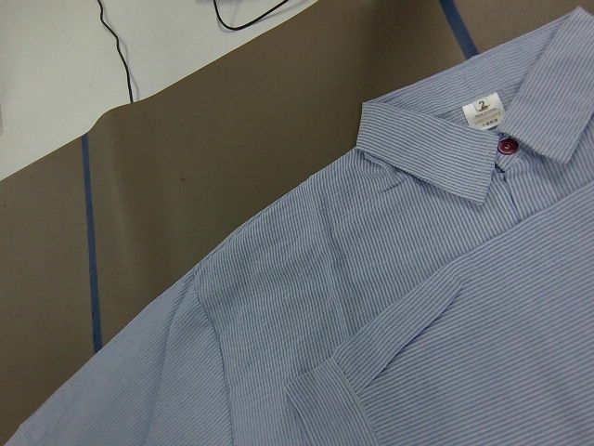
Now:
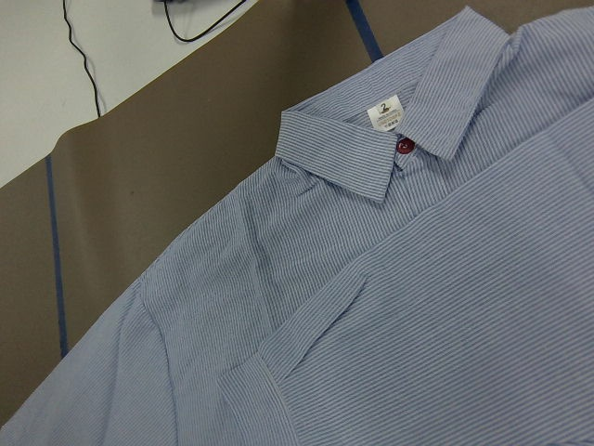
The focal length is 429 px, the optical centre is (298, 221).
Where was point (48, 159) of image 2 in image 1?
[85, 138]
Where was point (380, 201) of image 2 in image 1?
[480, 202]
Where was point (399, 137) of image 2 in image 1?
[501, 136]
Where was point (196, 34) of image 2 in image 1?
[244, 22]
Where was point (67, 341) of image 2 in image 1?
[101, 334]
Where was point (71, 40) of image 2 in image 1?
[103, 19]
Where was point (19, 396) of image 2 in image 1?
[42, 391]
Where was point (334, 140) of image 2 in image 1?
[425, 136]
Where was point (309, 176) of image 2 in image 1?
[395, 171]
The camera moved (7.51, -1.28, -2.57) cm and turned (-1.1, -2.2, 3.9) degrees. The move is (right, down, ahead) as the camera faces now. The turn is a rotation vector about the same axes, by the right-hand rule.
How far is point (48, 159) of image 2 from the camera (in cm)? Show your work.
Same point in image 1: (85, 138)
Lens distortion: small
Without the rotation = (85, 138) rotated by (1.1, 2.2, -3.9) degrees = (99, 145)
Shift in x = 99 - 48 = 51 px
Pixels from centre = 99 - 298 = -199 px
Depth = (focal length * move right - pixels from centre * move ahead) / shift = (429 * 7.51 - (-199) * (-2.57)) / 51 = (3221.79 - 511.43) / 51 = 2710.36 / 51 = 53.1 cm
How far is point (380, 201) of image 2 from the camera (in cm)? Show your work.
Same point in image 1: (480, 202)
Lens distortion: small
Without the rotation = (480, 202) rotated by (1.1, 2.2, -3.9) degrees = (498, 180)
Shift in x = 498 - 380 = 118 px
Pixels from centre = 498 - 298 = 200 px
Depth = (focal length * move right - pixels from centre * move ahead) / shift = (429 * 7.51 - 200 * (-2.57)) / 118 = (3221.79 - (-514)) / 118 = 3735.79 / 118 = 31.7 cm
